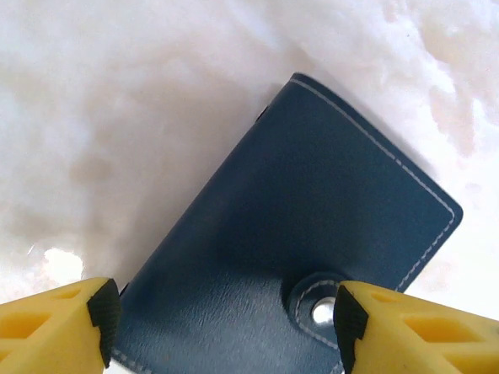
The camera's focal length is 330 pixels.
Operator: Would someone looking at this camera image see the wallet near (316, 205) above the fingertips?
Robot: Yes.
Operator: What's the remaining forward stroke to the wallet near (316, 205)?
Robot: Approx. 23 mm.
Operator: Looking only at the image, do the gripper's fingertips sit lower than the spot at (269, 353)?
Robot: No.
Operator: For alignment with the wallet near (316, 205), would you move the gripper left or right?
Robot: right
